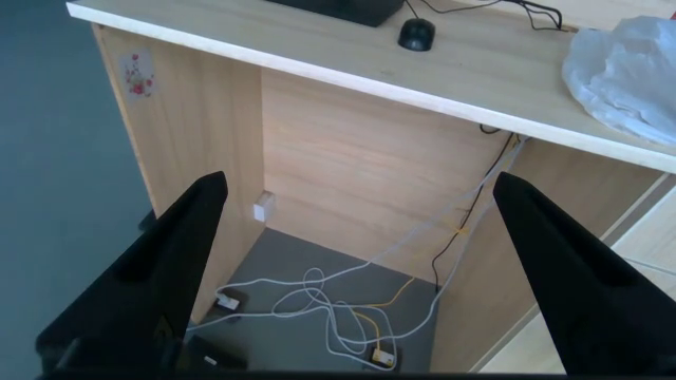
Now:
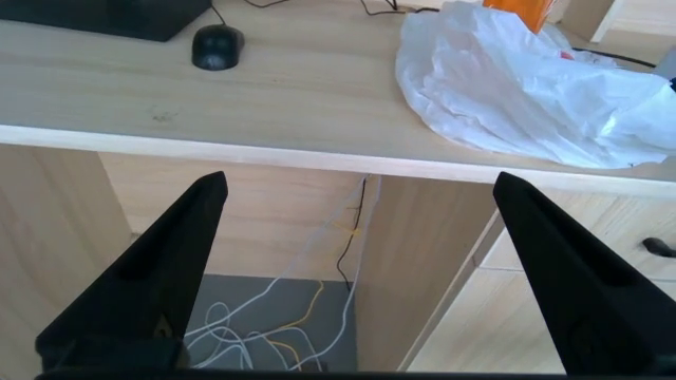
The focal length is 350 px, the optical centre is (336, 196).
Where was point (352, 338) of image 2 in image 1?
[430, 333]
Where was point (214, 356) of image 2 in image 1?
[306, 310]
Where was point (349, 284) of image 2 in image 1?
[438, 286]
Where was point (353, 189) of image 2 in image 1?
[466, 192]
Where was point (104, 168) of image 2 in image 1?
[263, 130]
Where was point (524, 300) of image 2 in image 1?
hidden
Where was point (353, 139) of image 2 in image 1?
[527, 111]
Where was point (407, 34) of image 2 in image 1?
[577, 44]
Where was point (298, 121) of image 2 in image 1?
[483, 92]
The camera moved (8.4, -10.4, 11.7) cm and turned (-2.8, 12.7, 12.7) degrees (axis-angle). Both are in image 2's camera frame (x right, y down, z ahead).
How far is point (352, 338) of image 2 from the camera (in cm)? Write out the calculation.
In image 1: (430, 333)
Lens distortion: small
With the camera's turn undone = (430, 333) rotated by (2.8, -12.7, -12.7) degrees = (374, 294)
Disparity in y = 294 − 338 = -44 px
Pixels from centre = 294 − 196 = 98 px
Depth = (focal length × move down − pixels from centre × move ahead) ÷ disparity = (350 × (-10.4) − 98 × 11.7) ÷ (-44) = (-3640 − 1146.6) ÷ (-44) = -4786.6 ÷ (-44) = 108.8 cm
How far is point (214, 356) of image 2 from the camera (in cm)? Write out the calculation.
In image 1: (306, 310)
Lens distortion: small
With the camera's turn undone = (306, 310) rotated by (2.8, -12.7, -12.7) degrees = (252, 308)
Disparity in y = 308 − 356 = -48 px
Pixels from centre = 308 − 196 = 112 px
Depth = (focal length × move down − pixels from centre × move ahead) ÷ disparity = (350 × (-10.4) − 112 × 11.7) ÷ (-48) = (-3640 − 1310.4) ÷ (-48) = -4950.4 ÷ (-48) = 103.1 cm
